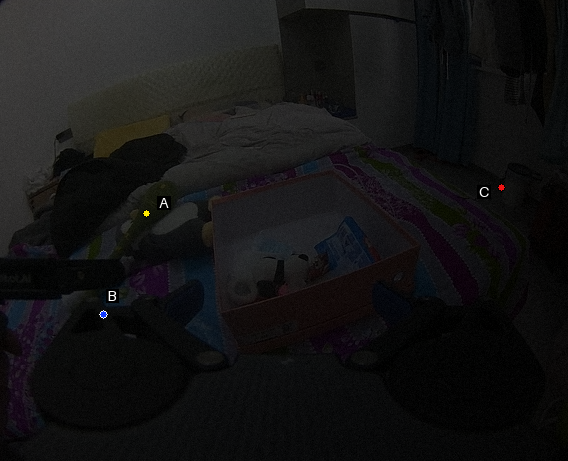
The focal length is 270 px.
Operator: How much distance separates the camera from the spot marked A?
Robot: roughly 568 millimetres
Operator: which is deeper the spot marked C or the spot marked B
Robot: the spot marked C
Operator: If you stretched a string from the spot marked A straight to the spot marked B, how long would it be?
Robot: roughly 570 millimetres
